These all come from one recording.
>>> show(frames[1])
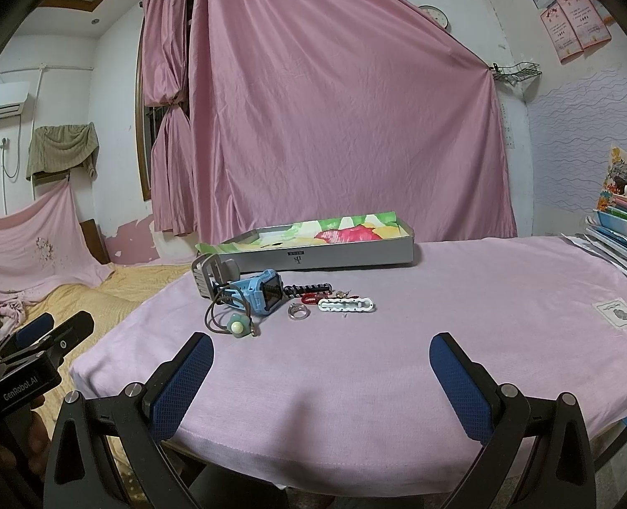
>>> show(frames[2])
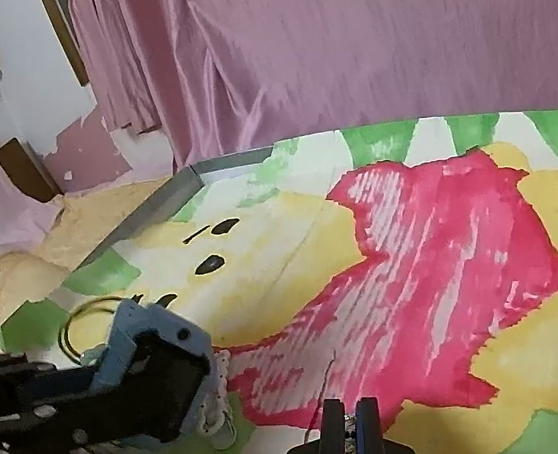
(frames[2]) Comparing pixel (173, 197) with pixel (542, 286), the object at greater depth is pixel (173, 197).
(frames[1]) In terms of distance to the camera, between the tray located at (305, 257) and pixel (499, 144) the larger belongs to pixel (499, 144).
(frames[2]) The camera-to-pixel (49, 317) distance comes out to 26.3 cm.
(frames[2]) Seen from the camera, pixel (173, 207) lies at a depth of 36.9 cm.
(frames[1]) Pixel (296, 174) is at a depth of 114.8 cm.
